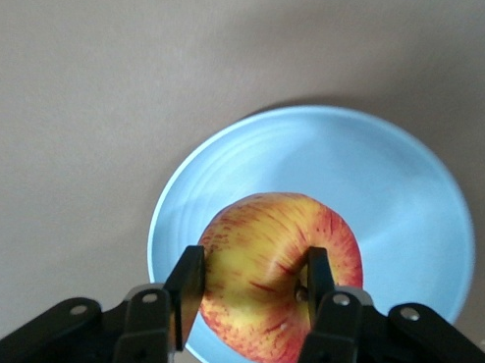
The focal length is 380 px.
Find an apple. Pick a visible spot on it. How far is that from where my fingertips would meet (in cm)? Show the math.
Where the fingertips would meet: at (255, 282), depth ~ 16.4 cm
Apple: at (257, 241), depth ~ 14.5 cm
Ahead = object depth - fingertip depth = 14.5 - 16.4 = -1.9 cm
Right of the fingertips ~ 0.2 cm
Down from the fingertips ~ -2.3 cm
Distance = sqrt(ahead**2 + right**2 + down**2) = sqrt((-1.9)**2 + 0.2**2 + (-2.3)**2) = 3.0 cm
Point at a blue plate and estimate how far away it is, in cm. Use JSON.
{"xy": [347, 158], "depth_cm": 23.8}
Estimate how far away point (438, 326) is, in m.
0.10
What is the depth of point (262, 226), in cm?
14.9
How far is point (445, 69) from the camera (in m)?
0.23
